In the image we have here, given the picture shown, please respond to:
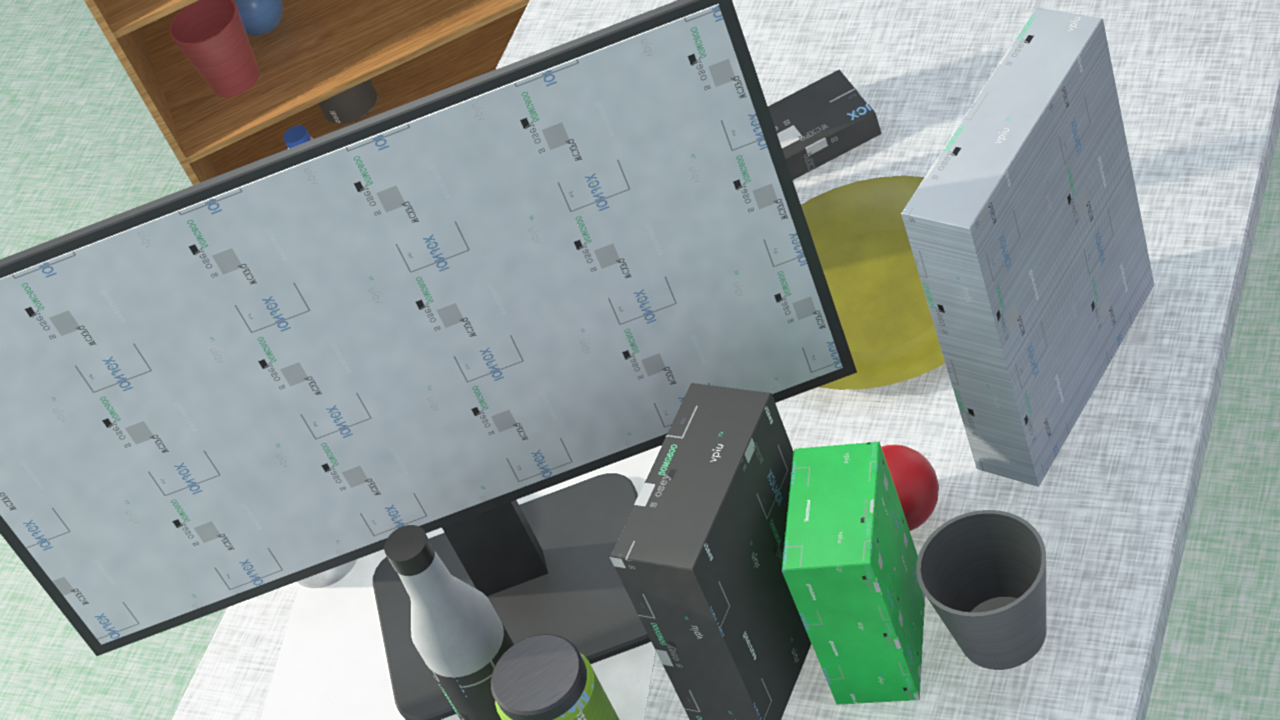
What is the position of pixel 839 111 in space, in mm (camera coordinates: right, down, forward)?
(171, -213, 2076)

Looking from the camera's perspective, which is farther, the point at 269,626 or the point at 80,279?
the point at 269,626

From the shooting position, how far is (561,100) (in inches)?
60.20

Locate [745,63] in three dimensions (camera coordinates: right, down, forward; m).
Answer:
(0.067, -0.189, 1.542)

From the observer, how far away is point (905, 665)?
65.47 inches

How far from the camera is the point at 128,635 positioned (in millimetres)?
1782

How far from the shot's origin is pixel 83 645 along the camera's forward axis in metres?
2.90

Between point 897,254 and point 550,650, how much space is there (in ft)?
1.68

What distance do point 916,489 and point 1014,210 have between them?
0.763 feet

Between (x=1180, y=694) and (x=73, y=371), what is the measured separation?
1281mm

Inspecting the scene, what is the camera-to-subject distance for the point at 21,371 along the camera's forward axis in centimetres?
158.4

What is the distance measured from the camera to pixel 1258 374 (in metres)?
2.67

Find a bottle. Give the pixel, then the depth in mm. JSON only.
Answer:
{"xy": [449, 625], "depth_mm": 1647}

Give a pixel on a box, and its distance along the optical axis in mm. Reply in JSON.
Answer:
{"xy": [1032, 244], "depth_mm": 1676}

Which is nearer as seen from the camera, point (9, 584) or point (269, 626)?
point (269, 626)

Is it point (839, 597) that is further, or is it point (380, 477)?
point (380, 477)

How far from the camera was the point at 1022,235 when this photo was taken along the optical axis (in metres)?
1.66

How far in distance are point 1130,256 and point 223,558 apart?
2.332 ft

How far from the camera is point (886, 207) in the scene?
2.01 meters
